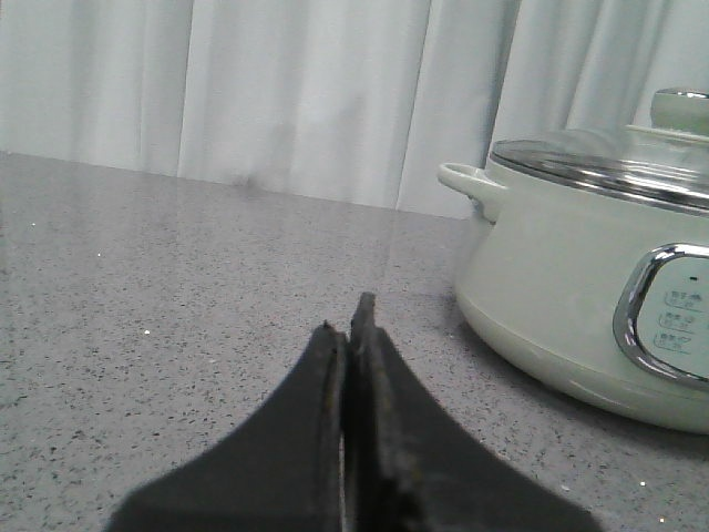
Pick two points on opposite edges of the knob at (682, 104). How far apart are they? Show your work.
True span ~ 2.6 cm
Edge pixels: (678, 129), (685, 89)
Apparent span = sqrt((685 - 678)**2 + (129 - 89)**2) = 41 px
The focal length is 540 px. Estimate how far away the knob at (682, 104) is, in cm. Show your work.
Depth = focal length * true span / apparent span = 540 * 2.6 / 41 = 34.2 cm
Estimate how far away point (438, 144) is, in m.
0.76
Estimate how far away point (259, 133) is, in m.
0.77
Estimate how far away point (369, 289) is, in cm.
47.2
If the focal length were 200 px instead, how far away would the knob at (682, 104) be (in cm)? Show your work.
Depth = focal length * true span / apparent span = 200 * 2.6 / 41 = 12.7 cm
